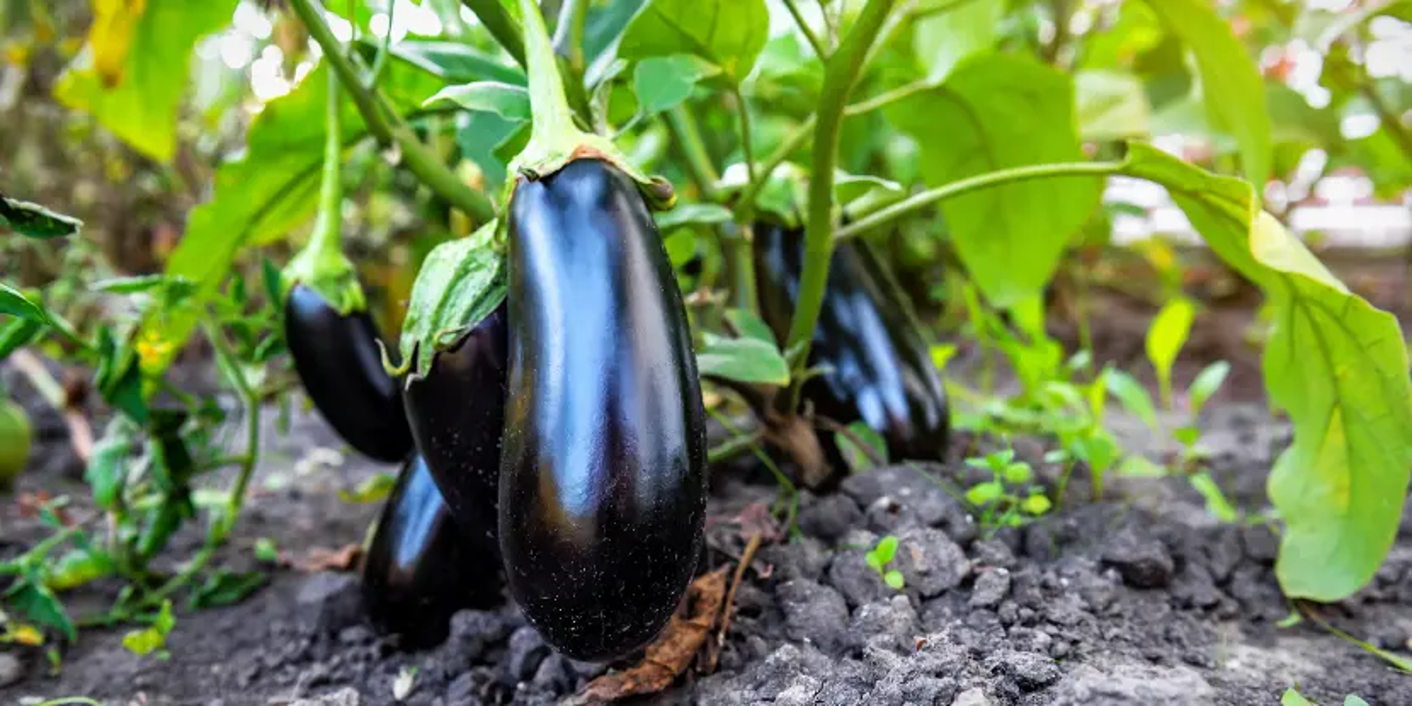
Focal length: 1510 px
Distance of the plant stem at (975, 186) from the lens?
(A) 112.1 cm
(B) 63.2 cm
(B)

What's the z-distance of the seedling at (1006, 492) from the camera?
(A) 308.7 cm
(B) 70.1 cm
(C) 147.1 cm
(B)

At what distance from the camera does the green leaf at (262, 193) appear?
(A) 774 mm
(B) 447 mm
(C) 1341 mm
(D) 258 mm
(A)

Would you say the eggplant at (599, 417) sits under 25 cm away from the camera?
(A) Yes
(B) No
(B)

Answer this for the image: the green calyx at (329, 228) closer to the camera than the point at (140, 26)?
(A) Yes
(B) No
(A)

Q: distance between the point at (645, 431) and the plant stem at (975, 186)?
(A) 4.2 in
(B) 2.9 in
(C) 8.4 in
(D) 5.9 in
(C)

